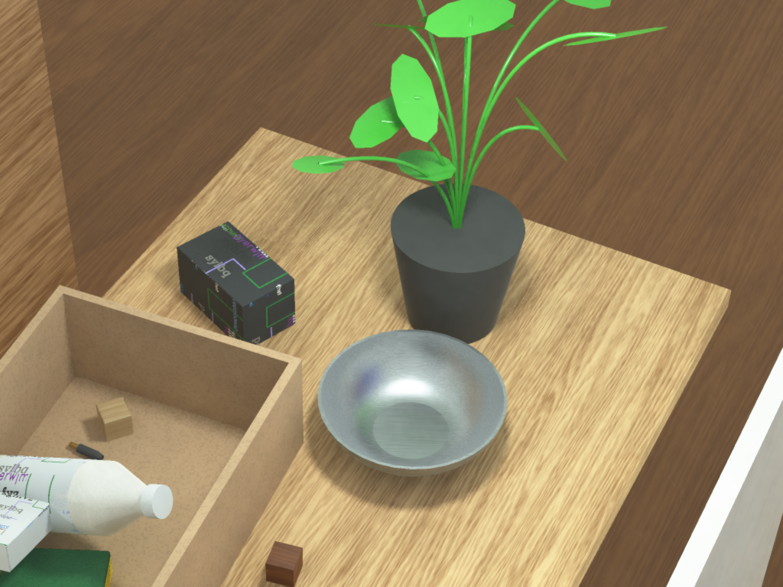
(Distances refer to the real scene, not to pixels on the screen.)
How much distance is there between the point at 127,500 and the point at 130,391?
24.8 cm

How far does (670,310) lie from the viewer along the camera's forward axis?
183.2cm

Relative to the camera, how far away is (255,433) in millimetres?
1531

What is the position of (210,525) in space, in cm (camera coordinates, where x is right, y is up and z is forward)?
(-15.8, -20.3, 148.0)

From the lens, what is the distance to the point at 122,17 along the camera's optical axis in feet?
12.583

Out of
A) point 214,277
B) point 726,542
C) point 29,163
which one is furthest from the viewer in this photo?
point 29,163

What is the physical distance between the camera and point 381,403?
171.6cm

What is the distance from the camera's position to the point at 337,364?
66.74 inches

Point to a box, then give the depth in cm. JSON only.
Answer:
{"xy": [236, 284], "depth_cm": 174.8}

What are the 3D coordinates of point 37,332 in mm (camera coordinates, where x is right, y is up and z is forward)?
(-340, -38, 1626)

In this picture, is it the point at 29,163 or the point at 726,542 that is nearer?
the point at 726,542

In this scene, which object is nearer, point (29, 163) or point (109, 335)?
point (109, 335)

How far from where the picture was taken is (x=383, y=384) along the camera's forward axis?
5.663 ft

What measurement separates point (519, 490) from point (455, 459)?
0.069m

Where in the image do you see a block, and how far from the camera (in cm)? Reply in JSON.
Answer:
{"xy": [284, 564], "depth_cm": 154.1}

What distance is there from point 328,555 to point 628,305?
1.530 ft

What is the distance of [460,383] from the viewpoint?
5.637 feet

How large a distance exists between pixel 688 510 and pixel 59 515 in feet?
5.118

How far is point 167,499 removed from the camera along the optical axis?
1.496 meters
